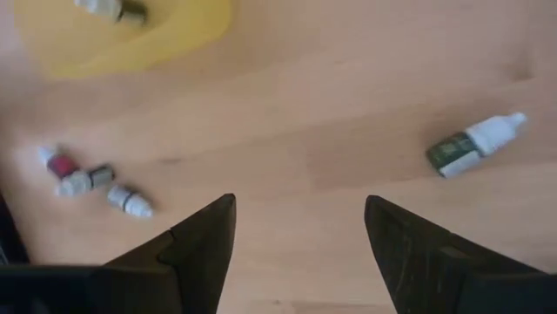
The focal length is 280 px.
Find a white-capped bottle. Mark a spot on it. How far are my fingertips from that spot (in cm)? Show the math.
Where the fingertips would meet: at (304, 204), depth ≈ 10.9 cm
White-capped bottle: at (461, 151), depth ≈ 16.0 cm
Forward = object depth - fingertip depth = 16.0 - 10.9 = 5.1 cm
Right of the fingertips ≈ 9.5 cm
Down from the fingertips ≈ -2.1 cm
Total distance = √(forward² + right² + down²) = √(5.1² + 9.5² + (-2.1)²) = 11.0 cm
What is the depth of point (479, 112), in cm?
16.2
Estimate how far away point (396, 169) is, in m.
0.18
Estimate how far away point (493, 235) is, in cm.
17.4
